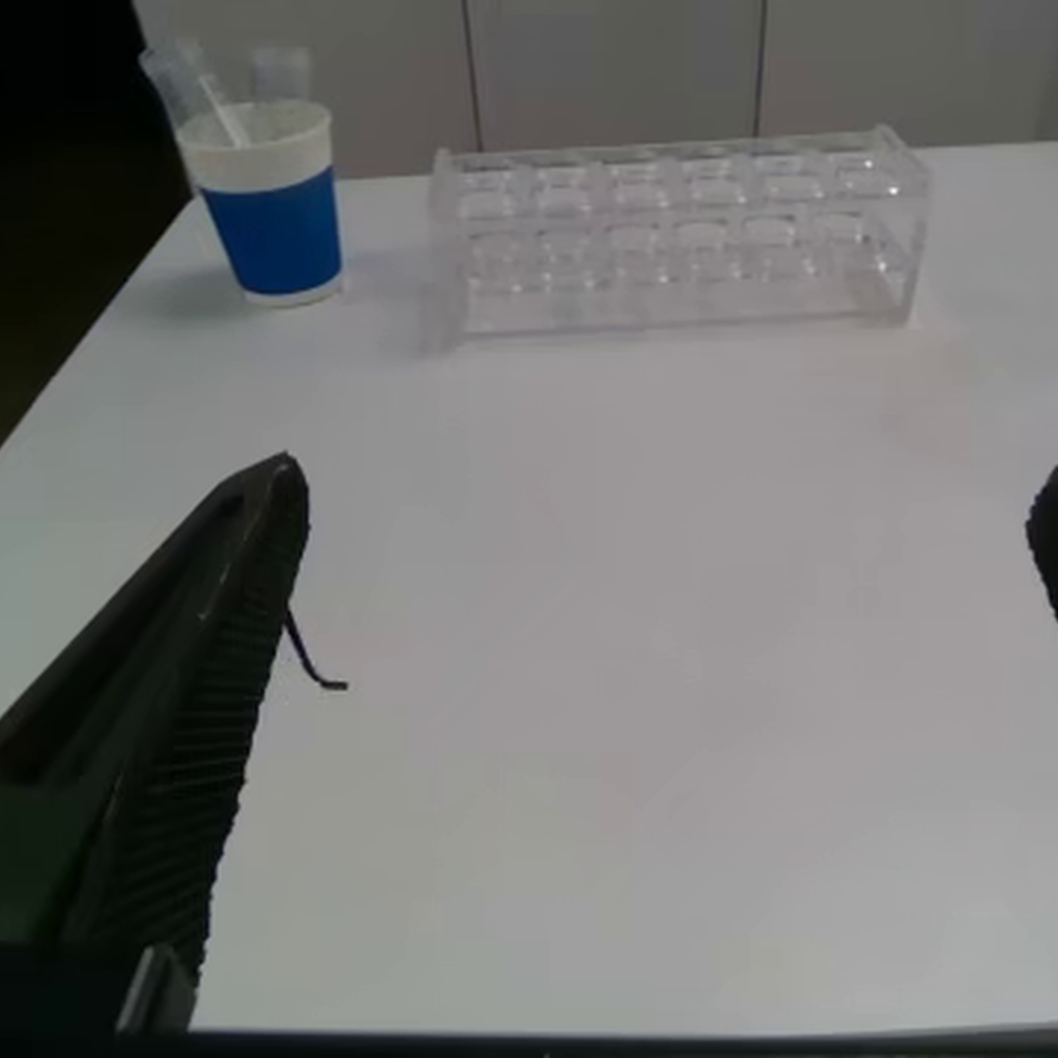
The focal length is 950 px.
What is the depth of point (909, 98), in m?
1.196
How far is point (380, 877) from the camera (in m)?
0.265
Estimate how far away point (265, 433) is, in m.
0.429
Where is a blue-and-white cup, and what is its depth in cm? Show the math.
Position in the image: (265, 180)
Edge pixels: (252, 102), (266, 305)
Apparent size = √((266 − 252)² + (305 − 102)²) = 203 px
Physical size ≈ 10.4 cm
Distance from the camera = focal length × physical size ÷ apparent size = 950 × 10.4 ÷ 203 = 48.7 cm
